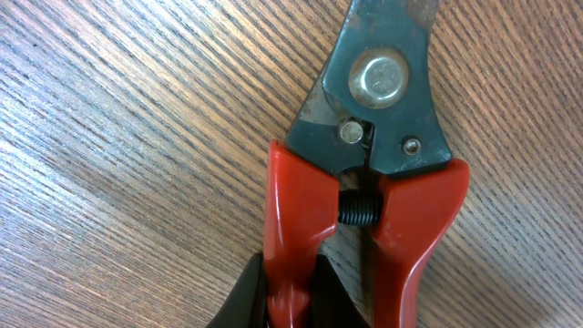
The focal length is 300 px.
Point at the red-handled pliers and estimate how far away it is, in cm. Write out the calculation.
Location: (365, 124)
Edges: (270, 146), (459, 210)
Size in pixels = √((459 - 270)² + (210 - 146)²) = 200 px
Real size ≈ 5.0 cm
Depth = focal length × real size / size in pixels = 300 × 5.0 / 200 = 7.5 cm
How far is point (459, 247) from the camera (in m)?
0.102
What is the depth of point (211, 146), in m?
0.083
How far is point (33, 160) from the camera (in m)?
0.080
